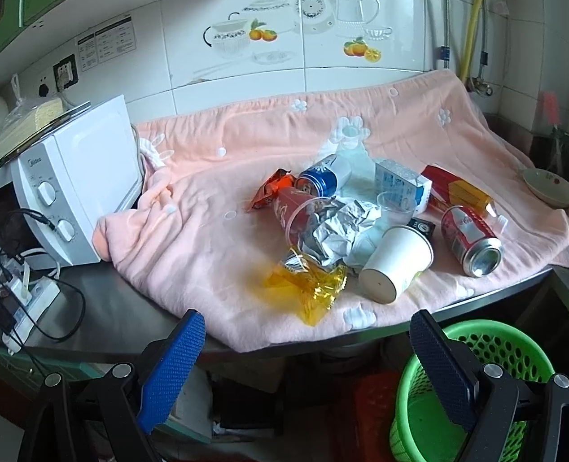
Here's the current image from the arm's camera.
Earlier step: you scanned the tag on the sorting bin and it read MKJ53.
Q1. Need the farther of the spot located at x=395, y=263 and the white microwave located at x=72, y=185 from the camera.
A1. white microwave

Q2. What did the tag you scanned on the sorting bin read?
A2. It read MKJ53.

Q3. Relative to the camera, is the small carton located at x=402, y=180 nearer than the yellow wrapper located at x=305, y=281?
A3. no

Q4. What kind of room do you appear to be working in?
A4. Kitchen

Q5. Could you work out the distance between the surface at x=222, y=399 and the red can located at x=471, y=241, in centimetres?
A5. 86.5

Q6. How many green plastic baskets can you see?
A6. One

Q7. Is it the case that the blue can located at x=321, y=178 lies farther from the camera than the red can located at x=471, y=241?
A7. yes

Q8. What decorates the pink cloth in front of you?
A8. It has pale flower shapes on it.

